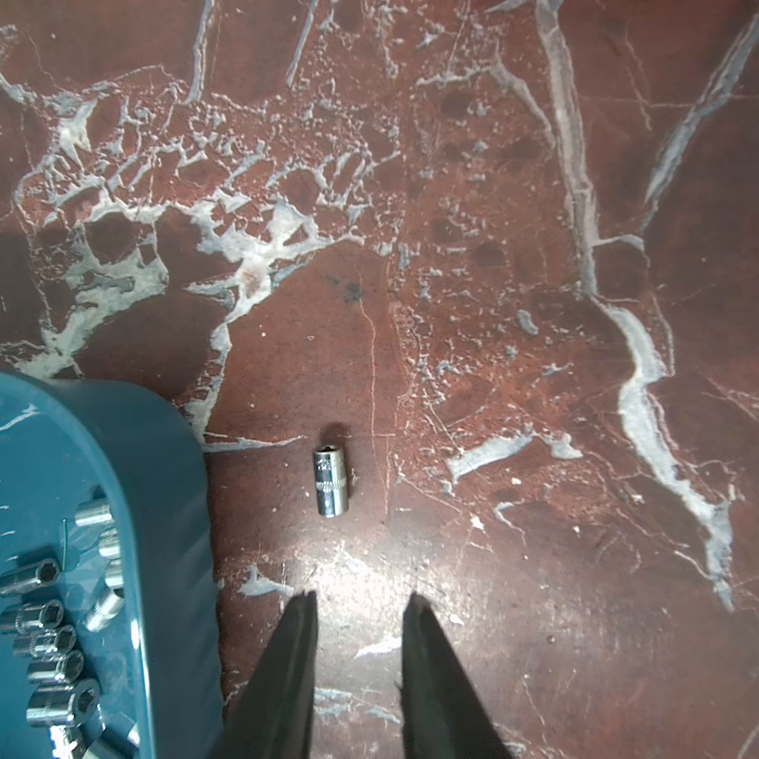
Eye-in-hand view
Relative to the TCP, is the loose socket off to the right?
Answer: No
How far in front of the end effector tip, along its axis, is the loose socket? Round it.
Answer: 7 cm
